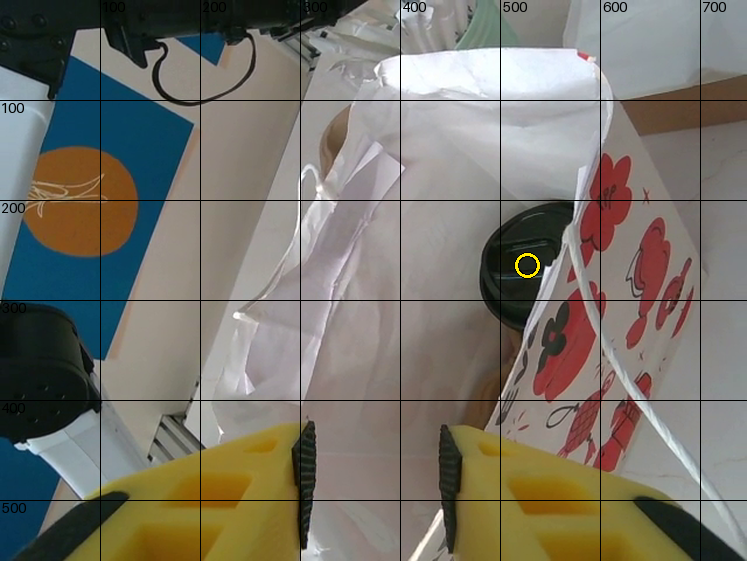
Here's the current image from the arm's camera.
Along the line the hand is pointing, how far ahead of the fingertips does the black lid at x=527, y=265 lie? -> 19.3 centimeters
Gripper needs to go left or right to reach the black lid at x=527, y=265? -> right
